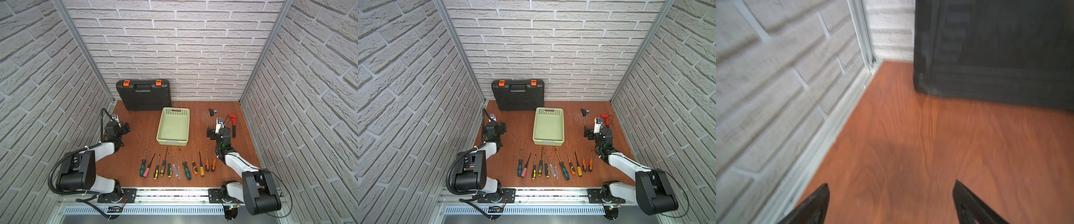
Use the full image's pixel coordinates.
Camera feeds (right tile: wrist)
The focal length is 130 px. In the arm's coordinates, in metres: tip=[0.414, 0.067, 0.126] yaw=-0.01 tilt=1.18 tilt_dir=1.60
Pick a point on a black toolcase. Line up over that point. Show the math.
Black toolcase: pixel (996, 50)
Spot straight below the gripper: (900, 205)
Offset right in the picture ≈ 0.150 m
Offset up in the picture ≈ 0.157 m
Picture right, in the arm's axes = (cos(yaw), sin(yaw)) = (cos(-0.01), sin(-0.01)) = (1.000, -0.010)
Picture up, in the arm's axes = (-sin(yaw), cos(yaw)) = (0.010, 1.000)
Move = offset right × picture right + offset up × picture up = 0.150 × (1.000, -0.010) + 0.157 × (0.010, 1.000) = (0.152, 0.155) m
New position = tip + move = (0.414, 0.067) + (0.152, 0.155) = (0.566, 0.222) m
Length of the move = √(0.152² + 0.155²) = 0.217 m
Lined up before the move (within 0.02 m)? 0.217 ≥ 0.02, so no
